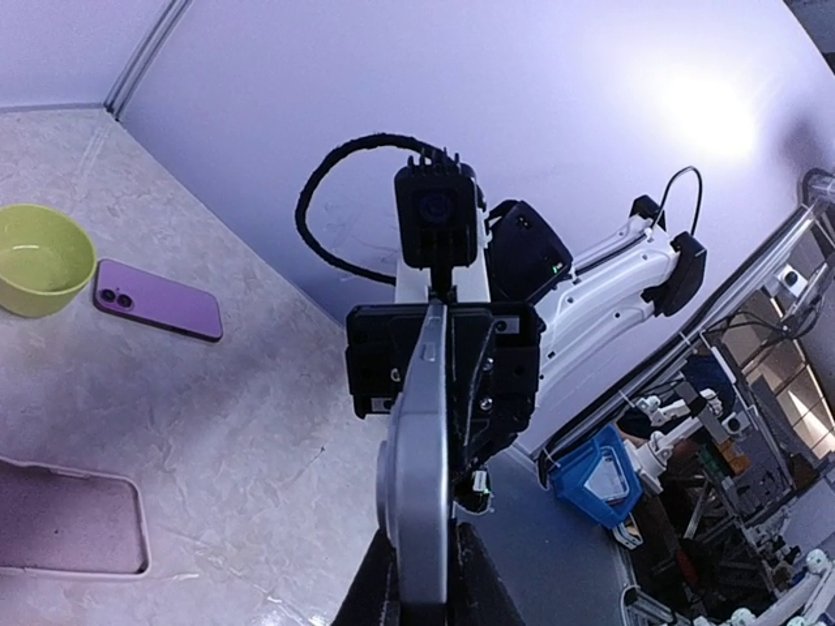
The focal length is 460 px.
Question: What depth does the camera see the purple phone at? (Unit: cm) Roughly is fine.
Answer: approx. 39cm

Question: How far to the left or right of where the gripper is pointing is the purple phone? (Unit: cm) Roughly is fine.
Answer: 29cm left

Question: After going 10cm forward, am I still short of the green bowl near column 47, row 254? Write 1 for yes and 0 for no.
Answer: 1

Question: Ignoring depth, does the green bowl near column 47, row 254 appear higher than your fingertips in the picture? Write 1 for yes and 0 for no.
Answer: 1

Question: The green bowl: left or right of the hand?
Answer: left

